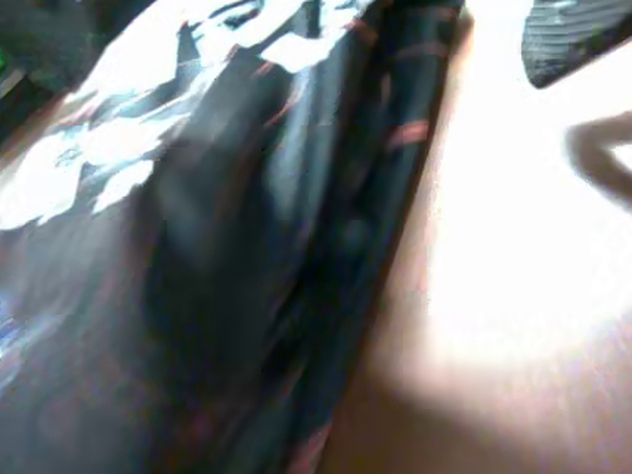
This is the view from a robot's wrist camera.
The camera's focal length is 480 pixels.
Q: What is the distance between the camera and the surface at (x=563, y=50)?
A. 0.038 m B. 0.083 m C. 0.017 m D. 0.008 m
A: B
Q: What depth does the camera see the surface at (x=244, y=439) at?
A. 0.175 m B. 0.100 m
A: B
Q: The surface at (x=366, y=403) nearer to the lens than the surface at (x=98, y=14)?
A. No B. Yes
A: B
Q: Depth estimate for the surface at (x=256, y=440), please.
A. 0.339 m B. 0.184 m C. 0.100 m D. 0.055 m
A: C
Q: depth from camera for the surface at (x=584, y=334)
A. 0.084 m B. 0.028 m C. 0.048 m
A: A
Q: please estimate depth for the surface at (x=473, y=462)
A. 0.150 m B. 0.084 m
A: B
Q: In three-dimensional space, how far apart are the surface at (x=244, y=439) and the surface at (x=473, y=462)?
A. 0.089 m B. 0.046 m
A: B
